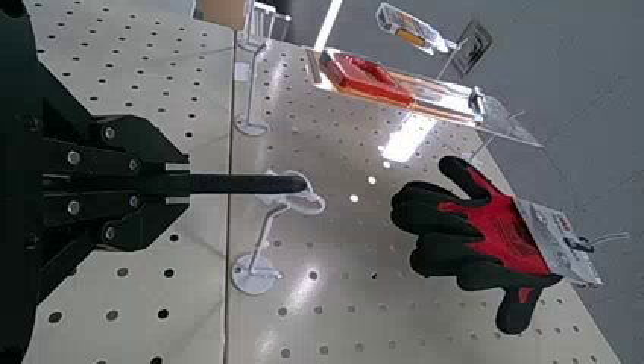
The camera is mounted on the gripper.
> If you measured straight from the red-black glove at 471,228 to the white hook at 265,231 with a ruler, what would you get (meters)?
about 0.149 m
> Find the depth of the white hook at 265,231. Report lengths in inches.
about 7.9 in
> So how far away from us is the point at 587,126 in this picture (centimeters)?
about 127.0 cm
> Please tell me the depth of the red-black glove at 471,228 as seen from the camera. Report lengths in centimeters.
about 24.0 cm
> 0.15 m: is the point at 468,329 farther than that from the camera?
yes
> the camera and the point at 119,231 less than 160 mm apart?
yes
